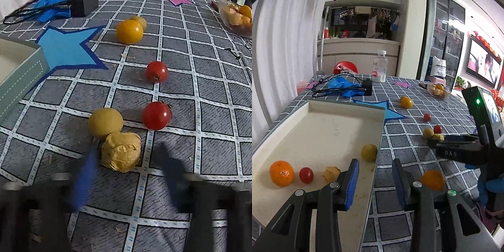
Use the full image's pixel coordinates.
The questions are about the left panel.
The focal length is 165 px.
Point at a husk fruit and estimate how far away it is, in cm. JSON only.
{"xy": [122, 151], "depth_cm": 10.3}
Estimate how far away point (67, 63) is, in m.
0.188
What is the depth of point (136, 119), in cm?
14.3
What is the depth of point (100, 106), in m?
0.152
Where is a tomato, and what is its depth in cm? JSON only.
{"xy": [157, 115], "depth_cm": 12.7}
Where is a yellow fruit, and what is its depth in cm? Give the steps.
Position in the image: (105, 123)
Opposite edges: (89, 128), (121, 115)
Apparent span = sqrt((121 - 89)^2 + (128 - 115)^2) = 35 px
Physical span: about 2.6 cm
Distance from the camera = focal length * physical span / apparent span = 165 * 2.6 / 35 = 12.3 cm
